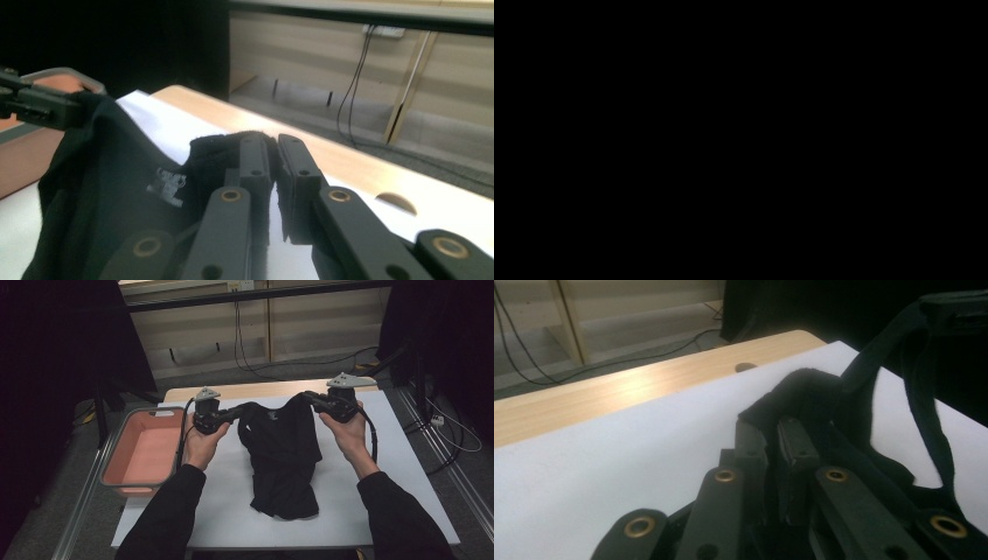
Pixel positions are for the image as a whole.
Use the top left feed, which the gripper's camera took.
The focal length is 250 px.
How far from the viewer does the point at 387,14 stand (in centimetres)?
80.5

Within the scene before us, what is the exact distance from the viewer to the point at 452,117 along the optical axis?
118.8 cm

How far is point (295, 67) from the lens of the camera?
4.860 feet

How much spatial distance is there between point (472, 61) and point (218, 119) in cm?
116.4

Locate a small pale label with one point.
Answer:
[165,185]

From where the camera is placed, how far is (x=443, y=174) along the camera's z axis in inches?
48.91

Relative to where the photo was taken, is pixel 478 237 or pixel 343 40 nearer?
pixel 478 237

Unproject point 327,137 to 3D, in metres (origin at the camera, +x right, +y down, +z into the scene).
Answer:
(0.479, -0.013, 1.512)

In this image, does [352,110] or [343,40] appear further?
[352,110]

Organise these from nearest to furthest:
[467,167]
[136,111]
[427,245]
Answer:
[427,245] → [136,111] → [467,167]

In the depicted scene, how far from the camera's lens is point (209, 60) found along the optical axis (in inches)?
51.16

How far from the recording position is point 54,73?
466 mm

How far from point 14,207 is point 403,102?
146.5 cm

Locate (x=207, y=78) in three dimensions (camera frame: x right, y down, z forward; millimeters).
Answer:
(-206, -323, 1353)

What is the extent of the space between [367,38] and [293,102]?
2.397ft

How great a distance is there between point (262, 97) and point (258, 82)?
0.973 ft

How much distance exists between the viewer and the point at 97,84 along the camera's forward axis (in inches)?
15.92

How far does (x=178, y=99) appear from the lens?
0.578m
